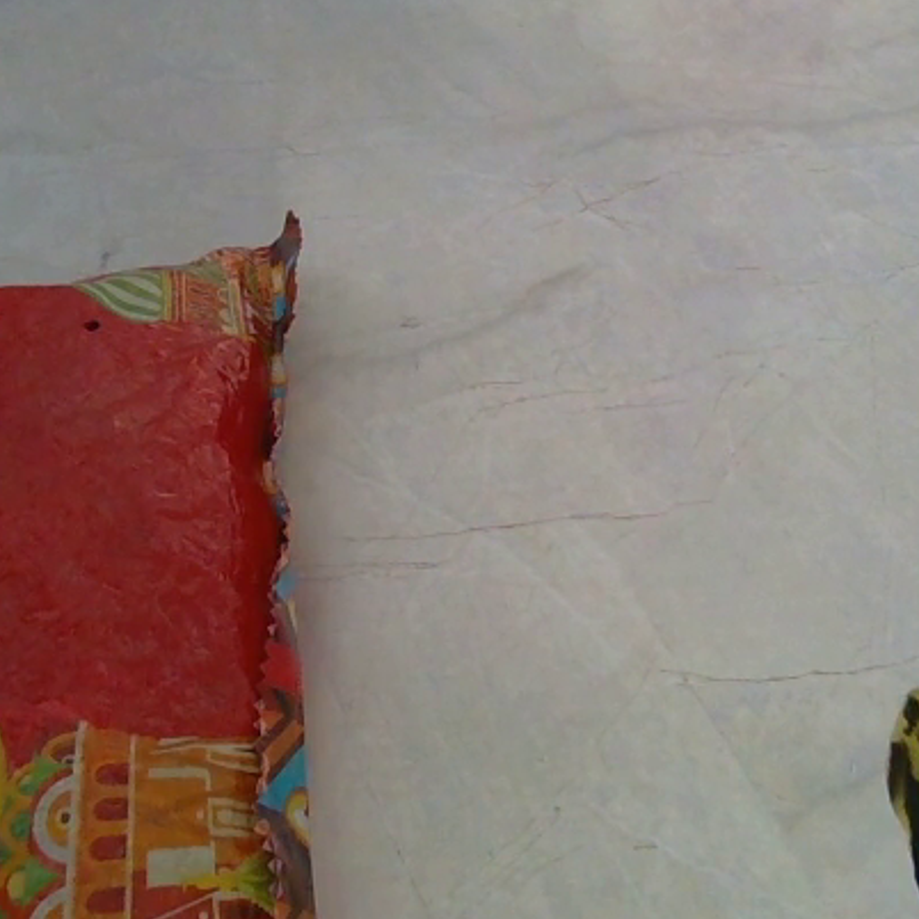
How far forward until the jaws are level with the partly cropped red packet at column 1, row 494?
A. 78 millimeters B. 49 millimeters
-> B
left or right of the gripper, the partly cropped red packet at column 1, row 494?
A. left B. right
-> A
